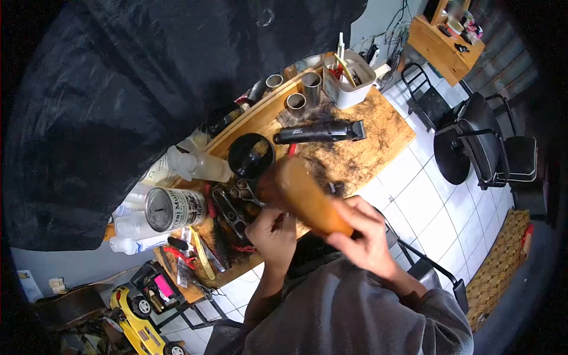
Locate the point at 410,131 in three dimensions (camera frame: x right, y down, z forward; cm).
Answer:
(32.3, -12.7, 35.5)

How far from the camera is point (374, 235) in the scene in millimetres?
204

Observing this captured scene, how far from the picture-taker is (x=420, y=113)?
1.068 m

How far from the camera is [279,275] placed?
27.0cm

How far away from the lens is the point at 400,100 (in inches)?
45.91

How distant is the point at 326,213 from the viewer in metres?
0.208

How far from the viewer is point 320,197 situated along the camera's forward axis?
200 mm

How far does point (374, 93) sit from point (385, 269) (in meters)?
0.395

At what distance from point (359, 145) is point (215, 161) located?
0.315 m

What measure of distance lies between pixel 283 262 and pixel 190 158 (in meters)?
0.222

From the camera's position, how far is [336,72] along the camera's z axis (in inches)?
11.59

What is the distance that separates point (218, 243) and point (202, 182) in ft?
0.506

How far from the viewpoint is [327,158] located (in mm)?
382

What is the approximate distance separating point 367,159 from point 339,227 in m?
0.218

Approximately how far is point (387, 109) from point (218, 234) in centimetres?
50.9

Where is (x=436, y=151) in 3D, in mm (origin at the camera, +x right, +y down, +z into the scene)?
(1278, -247, 1067)

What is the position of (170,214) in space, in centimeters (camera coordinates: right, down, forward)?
(-20.0, 5.9, 28.2)

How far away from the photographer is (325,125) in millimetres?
351
